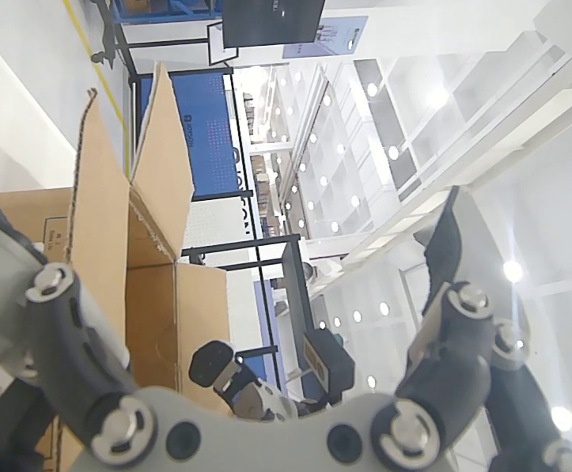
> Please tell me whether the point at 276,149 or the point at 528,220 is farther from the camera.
point at 276,149
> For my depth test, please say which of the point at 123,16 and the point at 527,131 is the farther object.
point at 527,131
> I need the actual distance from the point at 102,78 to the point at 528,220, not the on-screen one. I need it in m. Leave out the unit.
4.89
